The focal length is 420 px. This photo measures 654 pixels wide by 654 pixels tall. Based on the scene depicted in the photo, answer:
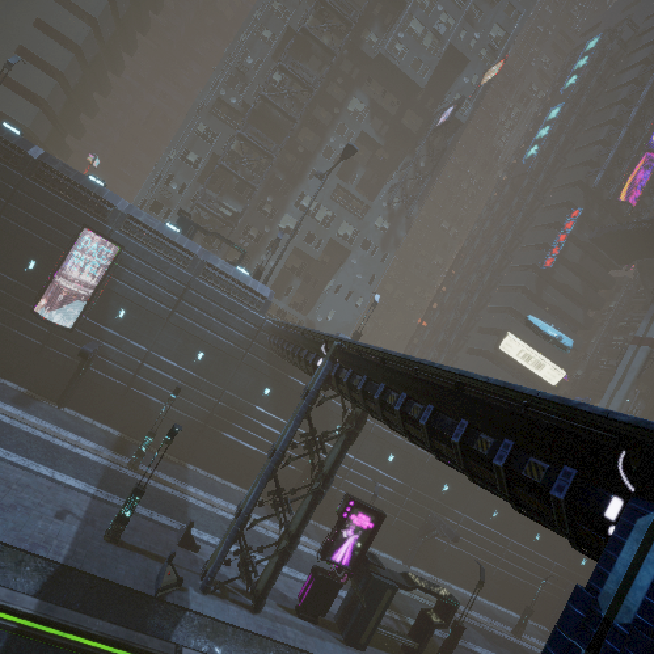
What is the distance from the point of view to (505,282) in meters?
55.7

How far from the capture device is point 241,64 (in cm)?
4194

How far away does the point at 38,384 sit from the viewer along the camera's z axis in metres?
26.2

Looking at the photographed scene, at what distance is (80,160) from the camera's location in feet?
214

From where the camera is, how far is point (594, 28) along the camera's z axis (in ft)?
235

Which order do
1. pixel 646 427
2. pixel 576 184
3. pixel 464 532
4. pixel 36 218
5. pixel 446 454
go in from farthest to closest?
pixel 576 184 > pixel 464 532 > pixel 36 218 > pixel 446 454 > pixel 646 427

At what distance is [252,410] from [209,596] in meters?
14.6

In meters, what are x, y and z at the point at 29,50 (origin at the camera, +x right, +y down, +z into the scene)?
(-26.97, -25.00, 35.97)

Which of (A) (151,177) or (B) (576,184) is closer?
(A) (151,177)

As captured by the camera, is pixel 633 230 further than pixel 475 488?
Yes

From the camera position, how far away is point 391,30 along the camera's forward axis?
146ft

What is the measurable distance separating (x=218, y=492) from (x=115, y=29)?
49783 millimetres

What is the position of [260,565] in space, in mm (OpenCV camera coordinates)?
(-3642, 12717, 22033)

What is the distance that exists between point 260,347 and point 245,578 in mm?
15964

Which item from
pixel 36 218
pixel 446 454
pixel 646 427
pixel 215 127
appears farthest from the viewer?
pixel 215 127

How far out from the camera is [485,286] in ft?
192

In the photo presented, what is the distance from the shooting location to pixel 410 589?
21062 mm

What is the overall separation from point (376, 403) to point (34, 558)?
517 inches

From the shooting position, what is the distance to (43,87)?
36.5m

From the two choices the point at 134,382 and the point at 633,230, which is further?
the point at 633,230

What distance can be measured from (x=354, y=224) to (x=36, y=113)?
107ft

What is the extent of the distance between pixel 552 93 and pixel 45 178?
76.4m

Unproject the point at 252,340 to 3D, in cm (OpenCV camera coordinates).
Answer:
(-565, 97, 3069)
